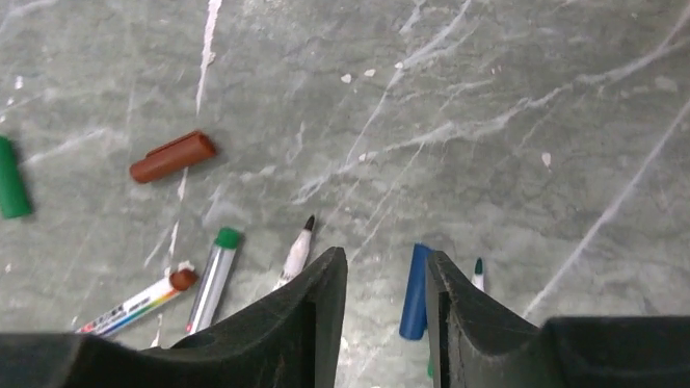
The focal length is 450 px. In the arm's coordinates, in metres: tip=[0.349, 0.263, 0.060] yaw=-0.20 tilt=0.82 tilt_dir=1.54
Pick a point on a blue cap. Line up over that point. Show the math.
Blue cap: pixel (415, 290)
Going straight down, the gripper lands at: (411, 239)
Error right in the picture ~ 0.002 m
Error up in the picture ~ -0.021 m
Picture right, in the arm's axes = (cos(yaw), sin(yaw)) = (cos(-0.20), sin(-0.20)) = (0.980, -0.199)
Picture up, in the arm's axes = (-sin(yaw), cos(yaw)) = (0.199, 0.980)
Move = error right * picture right + error up * picture up = 0.002 * (0.980, -0.199) + (-0.021) * (0.199, 0.980) = (-0.002, -0.021) m
New position = tip + move = (0.349, 0.263) + (-0.002, -0.021) = (0.347, 0.242) m
Length of the move = sqrt((-0.002)**2 + (-0.021)**2) = 0.021 m
Lined up to begin with (within 0.02 m)? 0.021 >= 0.02, so no
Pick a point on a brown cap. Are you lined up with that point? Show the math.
Brown cap: pixel (171, 157)
Going straight down, the gripper lands at: (411, 239)
Error right in the picture ~ -0.111 m
Error up in the picture ~ 0.037 m
Picture right, in the arm's axes = (cos(yaw), sin(yaw)) = (cos(-0.20), sin(-0.20)) = (0.980, -0.199)
Picture up, in the arm's axes = (-sin(yaw), cos(yaw)) = (0.199, 0.980)
Move = error right * picture right + error up * picture up = -0.111 * (0.980, -0.199) + 0.037 * (0.199, 0.980) = (-0.101, 0.058) m
New position = tip + move = (0.349, 0.263) + (-0.101, 0.058) = (0.248, 0.321) m
Length of the move = sqrt((-0.101)**2 + 0.058**2) = 0.116 m
Lined up (within 0.02 m)? 0.116 >= 0.02, so no
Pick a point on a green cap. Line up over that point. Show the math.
Green cap: pixel (4, 176)
Going straight down, the gripper lands at: (411, 239)
Error right in the picture ~ -0.207 m
Error up in the picture ~ 0.028 m
Picture right, in the arm's axes = (cos(yaw), sin(yaw)) = (cos(-0.20), sin(-0.20)) = (0.980, -0.199)
Picture up, in the arm's axes = (-sin(yaw), cos(yaw)) = (0.199, 0.980)
Move = error right * picture right + error up * picture up = -0.207 * (0.980, -0.199) + 0.028 * (0.199, 0.980) = (-0.197, 0.069) m
New position = tip + move = (0.349, 0.263) + (-0.197, 0.069) = (0.152, 0.332) m
Length of the move = sqrt((-0.197)**2 + 0.069**2) = 0.209 m
Lined up to begin with (within 0.02 m)? 0.209 >= 0.02, so no
